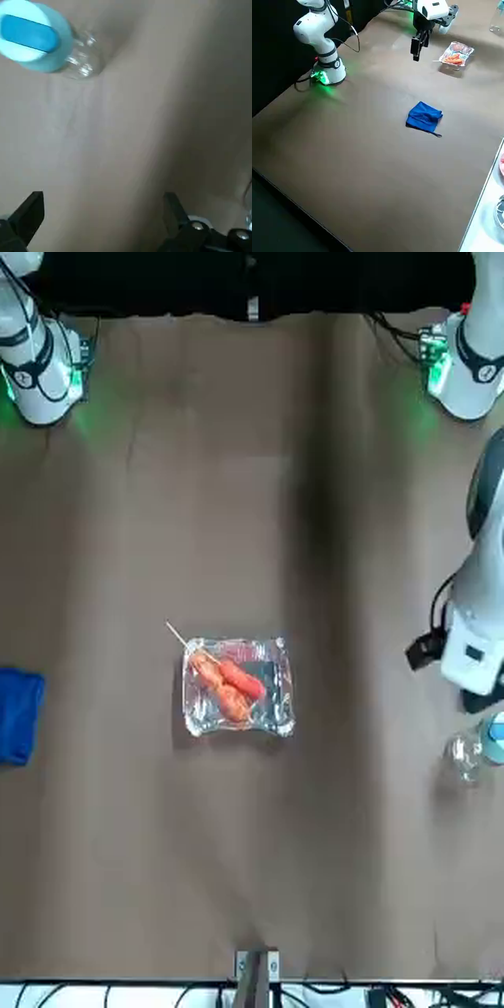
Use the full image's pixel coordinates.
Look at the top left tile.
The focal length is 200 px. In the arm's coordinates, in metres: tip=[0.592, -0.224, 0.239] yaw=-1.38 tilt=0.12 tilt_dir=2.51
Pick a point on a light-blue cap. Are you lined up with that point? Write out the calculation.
Light-blue cap: pixel (26, 33)
Where the gripper would land: (125, 129)
Gap right in the picture ≈ -0.079 m
Gap up in the picture ≈ 0.129 m
Picture right, in the arm's axes = (cos(yaw), sin(yaw)) = (cos(-1.38), sin(-1.38)) = (0.190, -0.982)
Picture up, in the arm's axes = (-sin(yaw), cos(yaw)) = (0.982, 0.190)
Move = gap right * picture right + gap up * picture up = -0.079 * (0.190, -0.982) + 0.129 * (0.982, 0.190) = (0.112, 0.102) m
New position = tip + move = (0.592, -0.224) + (0.112, 0.102) = (0.704, -0.122) m
Length of the move = sqrt(0.112^2 + 0.102^2) = 0.151 m
Lined up (within 0.02 m)? 0.151 >= 0.02, so no
